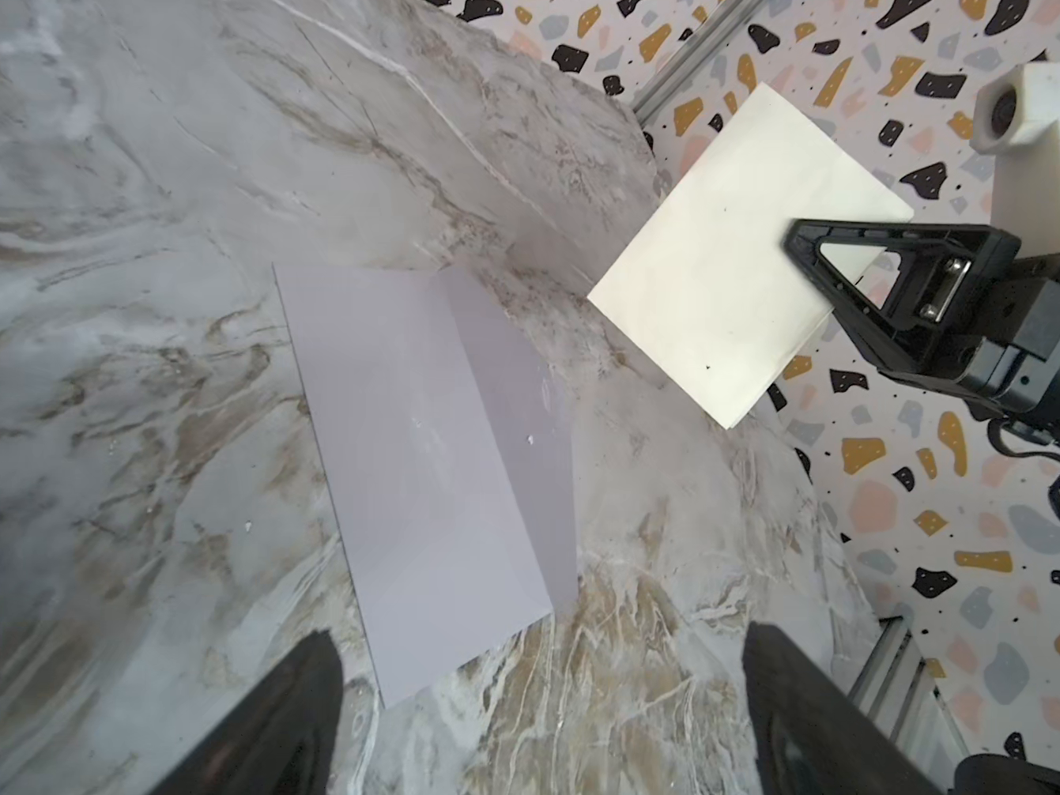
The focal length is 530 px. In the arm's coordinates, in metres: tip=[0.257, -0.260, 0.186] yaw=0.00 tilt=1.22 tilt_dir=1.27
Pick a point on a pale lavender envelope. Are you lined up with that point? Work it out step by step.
Pale lavender envelope: at (437, 400)
Where the gripper would land if it went straight down: (247, 741)
Error right in the image ≈ 0.058 m
Error up in the image ≈ 0.164 m
Image right, in the arm's axes = (cos(yaw), sin(yaw)) = (cos(0.00), sin(0.00)) = (1.000, 0.000)
Image up, in the arm's axes = (-sin(yaw), cos(yaw)) = (0.000, 1.000)
Move = error right × image right + error up × image up = 0.058 × (1.000, 0.000) + 0.164 × (0.000, 1.000) = (0.058, 0.164) m
New position = tip + move = (0.257, -0.260) + (0.058, 0.164) = (0.315, -0.096) m
Distance to move = √(0.058² + 0.164²) = 0.174 m
Lined up (within 0.02 m)? 0.174 ≥ 0.02, so no
